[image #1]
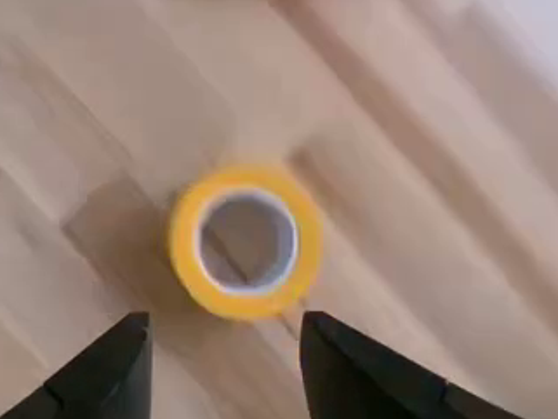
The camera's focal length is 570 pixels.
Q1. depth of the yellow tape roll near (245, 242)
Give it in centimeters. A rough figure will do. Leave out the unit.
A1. 25

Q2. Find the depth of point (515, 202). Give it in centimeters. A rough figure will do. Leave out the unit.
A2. 28

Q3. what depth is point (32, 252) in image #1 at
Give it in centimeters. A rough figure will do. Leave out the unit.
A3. 23

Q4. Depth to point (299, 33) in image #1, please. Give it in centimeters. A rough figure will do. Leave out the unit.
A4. 26

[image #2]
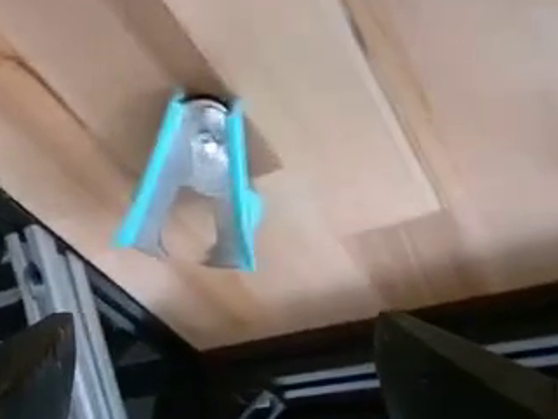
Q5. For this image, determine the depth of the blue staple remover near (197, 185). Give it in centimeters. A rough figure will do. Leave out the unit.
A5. 16

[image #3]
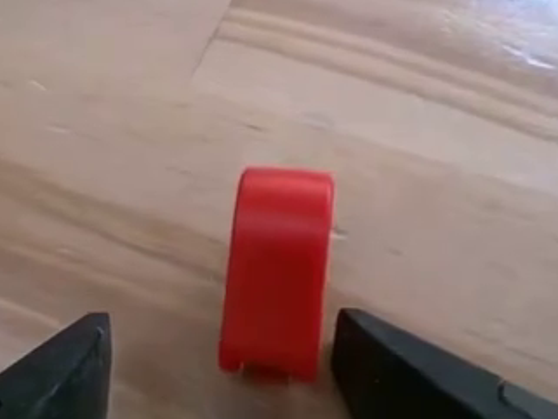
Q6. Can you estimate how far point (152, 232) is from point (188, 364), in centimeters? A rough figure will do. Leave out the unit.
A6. 3

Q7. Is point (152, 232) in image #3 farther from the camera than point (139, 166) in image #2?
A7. no

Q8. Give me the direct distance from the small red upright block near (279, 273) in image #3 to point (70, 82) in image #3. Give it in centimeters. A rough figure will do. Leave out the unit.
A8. 8

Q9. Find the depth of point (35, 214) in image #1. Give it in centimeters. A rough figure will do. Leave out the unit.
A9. 23

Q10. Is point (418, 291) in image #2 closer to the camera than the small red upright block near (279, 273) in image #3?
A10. no

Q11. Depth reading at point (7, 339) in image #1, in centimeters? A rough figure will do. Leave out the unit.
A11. 22

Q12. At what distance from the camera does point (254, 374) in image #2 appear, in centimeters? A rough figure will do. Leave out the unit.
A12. 25

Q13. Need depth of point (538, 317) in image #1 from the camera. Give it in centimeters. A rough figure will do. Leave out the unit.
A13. 28

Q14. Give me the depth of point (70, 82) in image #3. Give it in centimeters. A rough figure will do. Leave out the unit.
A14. 13

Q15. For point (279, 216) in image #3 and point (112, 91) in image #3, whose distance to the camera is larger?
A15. point (112, 91) in image #3

